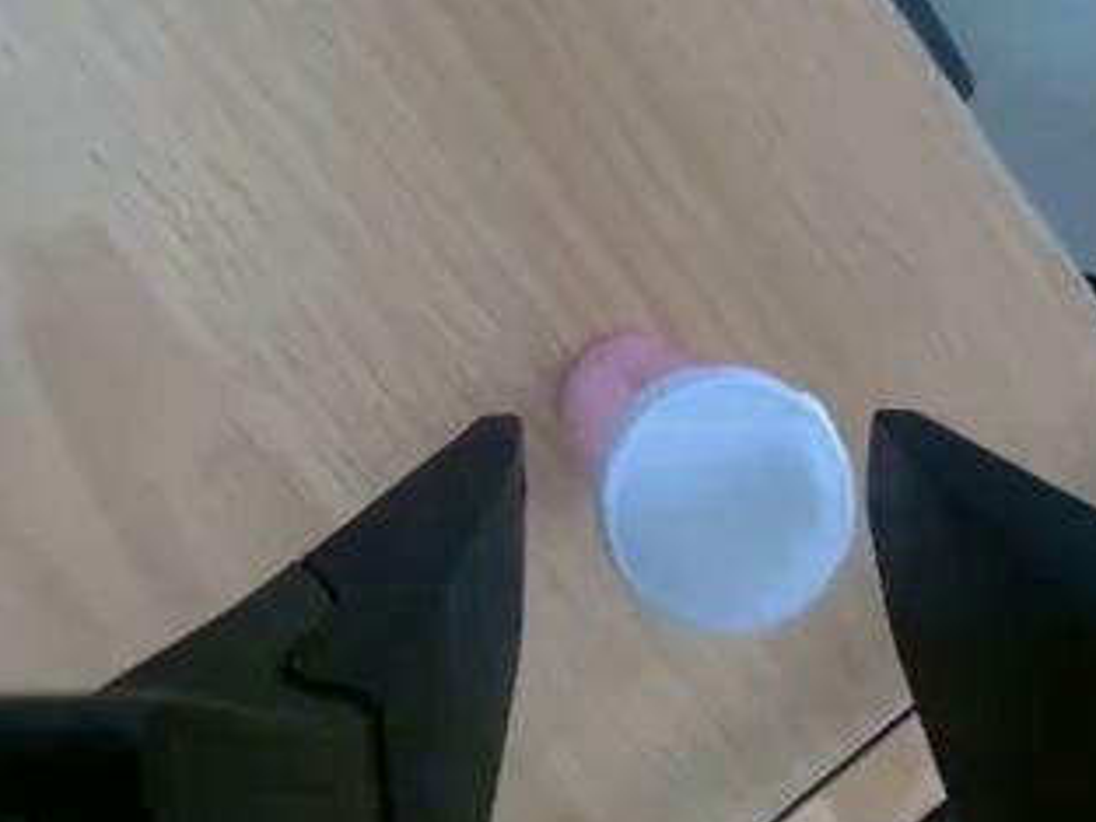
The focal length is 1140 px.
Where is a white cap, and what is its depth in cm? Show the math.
Location: (730, 487)
Endpoints: (726, 365), (726, 631)
Size in the image = 631 − 365 = 266 px
Physical size ≈ 2.7 cm
Depth = focal length × physical size / size in the image = 1140 × 2.7 / 266 = 11.6 cm
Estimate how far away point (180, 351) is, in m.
0.166
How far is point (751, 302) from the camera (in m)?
0.180
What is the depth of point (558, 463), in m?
0.176
